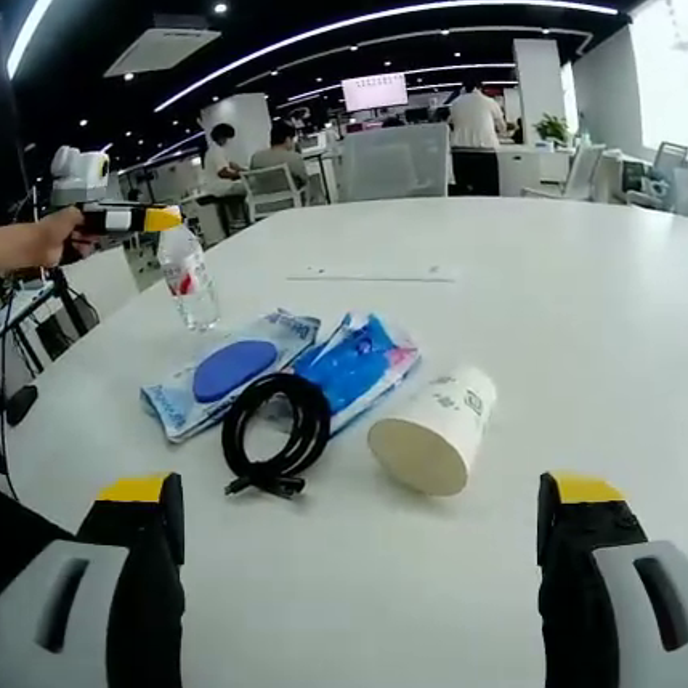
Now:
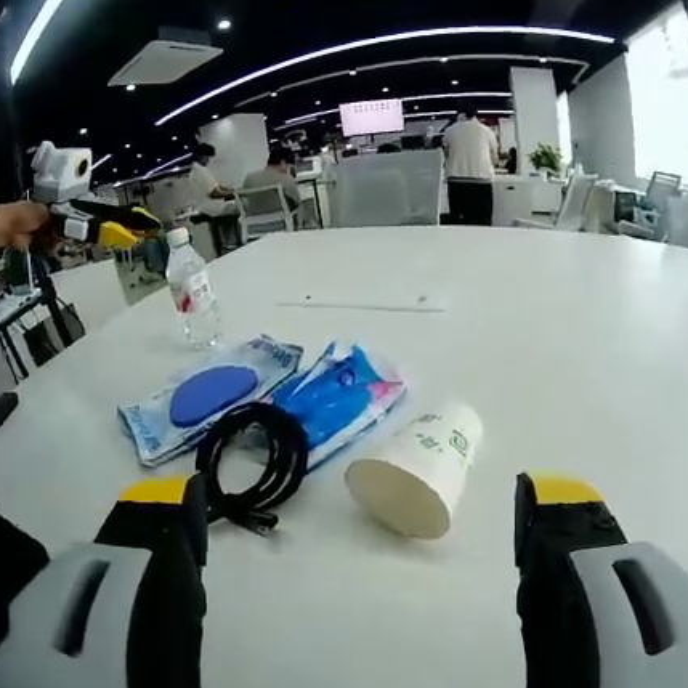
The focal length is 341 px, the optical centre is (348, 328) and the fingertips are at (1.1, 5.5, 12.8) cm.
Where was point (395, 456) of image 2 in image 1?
[414, 415]
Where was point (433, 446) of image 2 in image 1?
[450, 405]
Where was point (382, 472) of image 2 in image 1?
[403, 432]
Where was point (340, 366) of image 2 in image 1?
[358, 335]
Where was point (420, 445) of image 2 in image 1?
[438, 404]
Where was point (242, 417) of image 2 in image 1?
[266, 388]
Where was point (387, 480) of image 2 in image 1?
[407, 441]
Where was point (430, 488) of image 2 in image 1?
[449, 445]
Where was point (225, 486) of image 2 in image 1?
[251, 455]
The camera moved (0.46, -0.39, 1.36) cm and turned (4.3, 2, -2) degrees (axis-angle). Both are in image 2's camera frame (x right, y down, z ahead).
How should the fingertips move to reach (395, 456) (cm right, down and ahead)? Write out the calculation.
Match in image 1: (414, 415)
Lens distortion: too large to triangulate
Depth: about 17.8 cm
Right of the camera: about 2.6 cm
Down from the camera: about 7.1 cm
Offset = (right, down, depth) - fingertips = (2.6, 7.1, 17.8) - (1.1, 5.5, 12.8) = (1.5, 1.6, 5.0) cm
Would the fingertips close on that exact spot? no
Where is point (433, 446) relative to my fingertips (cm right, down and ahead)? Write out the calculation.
Match in image 1: (450, 405)
Lens distortion: too large to triangulate
Depth: about 18.5 cm
Right of the camera: about 4.9 cm
Down from the camera: about 6.8 cm
Offset = (right, down, depth) - fingertips = (4.9, 6.8, 18.5) - (1.1, 5.5, 12.8) = (3.8, 1.3, 5.7) cm
Would the fingertips close on that exact spot? no
